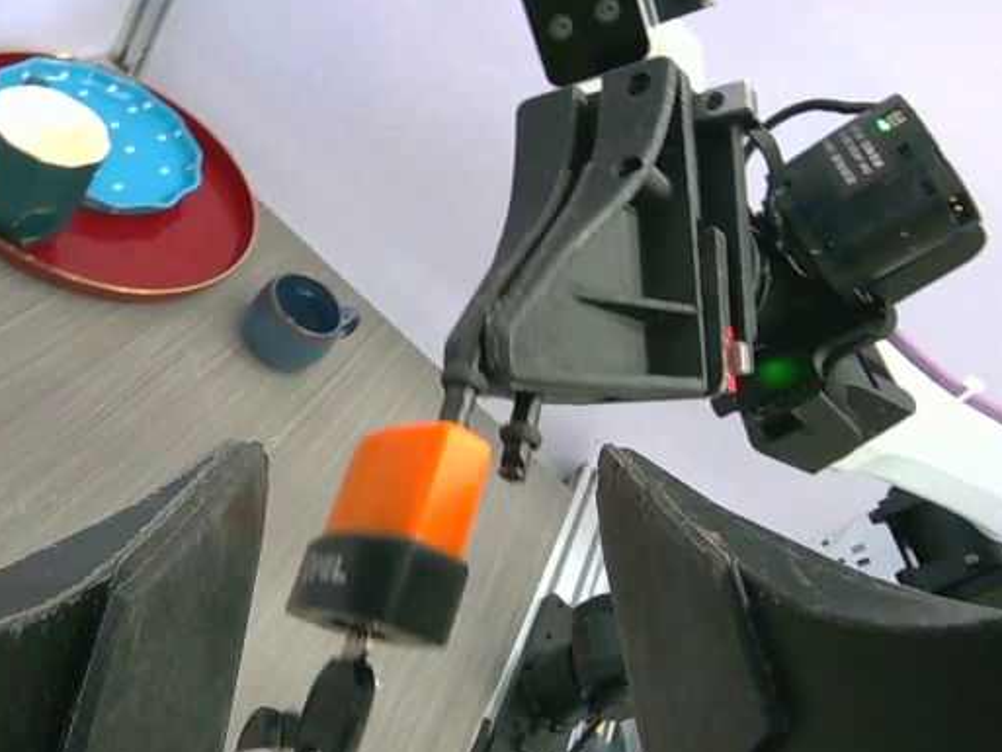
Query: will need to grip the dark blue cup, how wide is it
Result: 9.4 cm
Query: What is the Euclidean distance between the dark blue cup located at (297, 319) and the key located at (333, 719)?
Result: 63.0 cm
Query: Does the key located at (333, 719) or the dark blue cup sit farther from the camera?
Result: The dark blue cup
